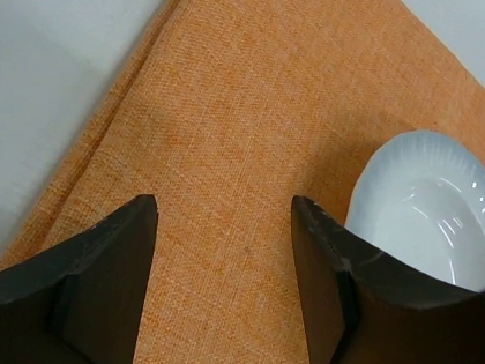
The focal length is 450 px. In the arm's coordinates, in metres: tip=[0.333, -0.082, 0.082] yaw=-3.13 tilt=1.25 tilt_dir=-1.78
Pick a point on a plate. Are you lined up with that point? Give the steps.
Plate: pixel (430, 208)
Spot straight below the gripper: (149, 230)
Error right in the image ≈ 0.191 m
Error up in the image ≈ 0.026 m
Image right, in the arm's axes = (cos(yaw), sin(yaw)) = (cos(-3.13), sin(-3.13)) = (-1.000, -0.012)
Image up, in the arm's axes = (-sin(yaw), cos(yaw)) = (0.012, -1.000)
Move = error right × image right + error up × image up = 0.191 × (-1.000, -0.012) + 0.026 × (0.012, -1.000) = (-0.191, -0.028) m
Goal = tip + move = (0.333, -0.082) + (-0.191, -0.028) = (0.142, -0.110) m
Distance to move = √((-0.191)² + (-0.028)²) = 0.193 m
Lined up (within 0.02 m)? 0.193 ≥ 0.02, so no
